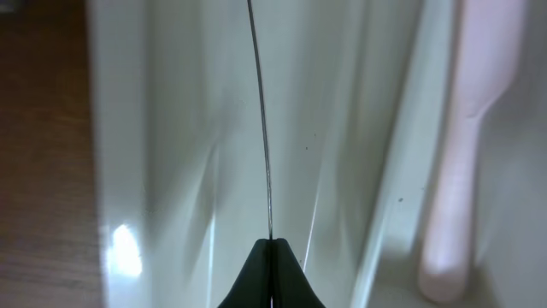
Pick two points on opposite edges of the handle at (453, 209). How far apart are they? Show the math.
Physical size ~ 1.8 cm
Edges: (432, 206), (472, 212)
Apparent size = sqrt((472 - 432)**2 + (212 - 206)**2) = 40 px
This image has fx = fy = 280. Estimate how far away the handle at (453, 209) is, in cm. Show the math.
Distance from the camera = focal length * physical size / apparent size = 280 * 1.8 / 40 = 12.6 cm
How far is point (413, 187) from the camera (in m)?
0.129
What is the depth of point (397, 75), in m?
0.115
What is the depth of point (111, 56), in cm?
12.9
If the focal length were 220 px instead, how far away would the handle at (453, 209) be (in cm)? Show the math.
Distance from the camera = focal length * physical size / apparent size = 220 * 1.8 / 40 = 9.9 cm
